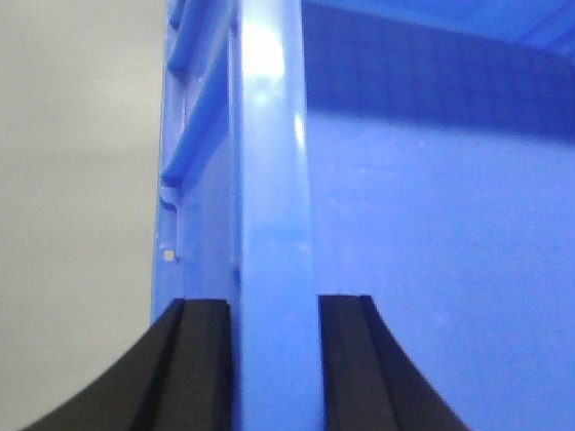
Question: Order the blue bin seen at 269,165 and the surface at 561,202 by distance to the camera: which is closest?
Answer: The nearer one is the blue bin seen at 269,165.

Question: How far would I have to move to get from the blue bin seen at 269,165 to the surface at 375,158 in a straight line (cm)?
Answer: About 20.9 centimeters.

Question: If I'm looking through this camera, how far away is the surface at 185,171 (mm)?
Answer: That's 258 millimeters.

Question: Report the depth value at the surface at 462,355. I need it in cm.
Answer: It's about 30.3 centimeters away.

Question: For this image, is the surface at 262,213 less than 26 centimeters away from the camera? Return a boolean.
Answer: true

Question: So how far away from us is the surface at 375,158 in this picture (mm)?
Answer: The camera is 310 millimeters from the surface at 375,158.

